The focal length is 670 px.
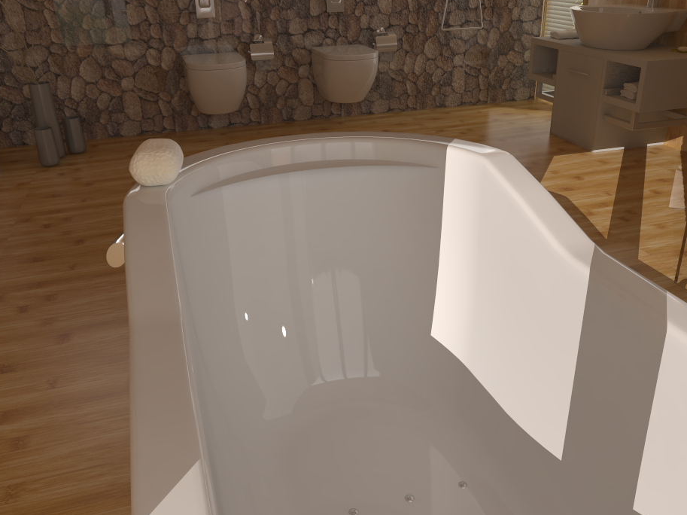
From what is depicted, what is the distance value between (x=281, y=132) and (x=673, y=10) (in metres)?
2.49

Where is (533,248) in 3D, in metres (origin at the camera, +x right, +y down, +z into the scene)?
(0.39, -0.02, 1.36)

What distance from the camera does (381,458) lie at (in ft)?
5.11

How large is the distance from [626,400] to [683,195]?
2.22 metres

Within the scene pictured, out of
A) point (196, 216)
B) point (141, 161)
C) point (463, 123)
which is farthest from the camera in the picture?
point (463, 123)

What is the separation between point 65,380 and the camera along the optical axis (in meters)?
1.97

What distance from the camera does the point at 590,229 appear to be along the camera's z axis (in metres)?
2.90

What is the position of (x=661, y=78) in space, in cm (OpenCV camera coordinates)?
(168, -94, 350)

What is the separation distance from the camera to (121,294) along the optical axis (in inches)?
96.9

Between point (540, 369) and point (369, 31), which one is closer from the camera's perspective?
point (540, 369)

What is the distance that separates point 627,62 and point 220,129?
2.65 meters

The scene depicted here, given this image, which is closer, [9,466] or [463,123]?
[9,466]

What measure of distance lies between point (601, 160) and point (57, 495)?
3.30 metres

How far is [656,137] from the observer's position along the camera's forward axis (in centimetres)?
404

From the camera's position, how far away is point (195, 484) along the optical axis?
0.74 metres

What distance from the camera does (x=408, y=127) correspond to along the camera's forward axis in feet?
15.2

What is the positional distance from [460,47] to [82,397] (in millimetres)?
4008

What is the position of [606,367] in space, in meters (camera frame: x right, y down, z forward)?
(0.46, 0.19, 1.17)

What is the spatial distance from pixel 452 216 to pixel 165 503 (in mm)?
1094

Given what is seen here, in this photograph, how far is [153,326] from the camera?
3.47ft

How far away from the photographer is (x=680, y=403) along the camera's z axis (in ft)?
3.29

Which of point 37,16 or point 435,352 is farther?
point 37,16

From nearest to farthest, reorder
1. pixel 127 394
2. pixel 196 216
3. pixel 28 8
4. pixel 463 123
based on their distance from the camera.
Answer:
pixel 196 216 < pixel 127 394 < pixel 28 8 < pixel 463 123
